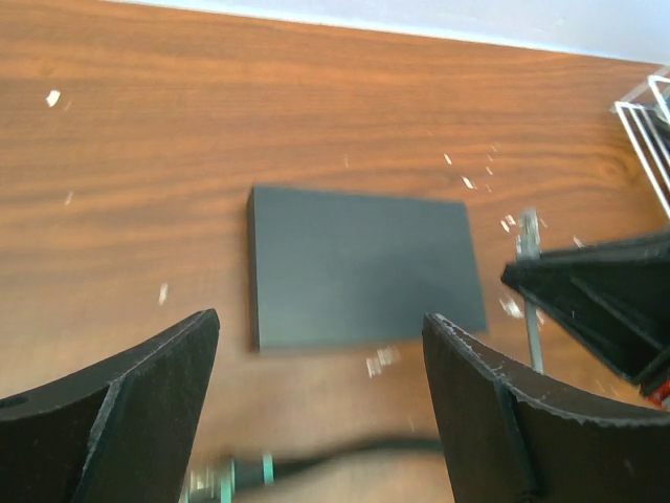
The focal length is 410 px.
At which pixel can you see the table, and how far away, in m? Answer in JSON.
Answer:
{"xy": [158, 126], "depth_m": 0.261}

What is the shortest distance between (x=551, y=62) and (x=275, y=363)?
17.68 inches

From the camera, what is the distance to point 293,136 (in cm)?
29.8

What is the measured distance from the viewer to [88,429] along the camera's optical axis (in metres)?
0.071

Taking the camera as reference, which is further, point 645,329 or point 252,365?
point 252,365

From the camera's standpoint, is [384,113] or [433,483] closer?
[433,483]

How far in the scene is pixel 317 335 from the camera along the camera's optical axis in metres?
0.235

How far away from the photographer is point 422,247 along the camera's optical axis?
280mm

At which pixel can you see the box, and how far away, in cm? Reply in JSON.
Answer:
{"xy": [361, 267], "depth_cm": 25.8}

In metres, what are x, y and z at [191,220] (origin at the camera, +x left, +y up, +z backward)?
(0.093, 0.021, -0.251)

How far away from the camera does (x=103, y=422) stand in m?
0.076

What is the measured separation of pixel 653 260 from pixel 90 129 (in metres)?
0.305

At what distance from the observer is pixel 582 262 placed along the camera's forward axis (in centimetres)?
19.4

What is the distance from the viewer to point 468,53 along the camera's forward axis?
0.405 metres

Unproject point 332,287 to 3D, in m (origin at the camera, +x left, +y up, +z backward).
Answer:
(0.006, -0.020, -0.247)

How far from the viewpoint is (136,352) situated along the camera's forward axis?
0.102 metres

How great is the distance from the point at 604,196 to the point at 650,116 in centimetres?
13.5

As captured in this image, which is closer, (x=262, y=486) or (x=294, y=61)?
(x=262, y=486)

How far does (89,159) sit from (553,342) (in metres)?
0.360
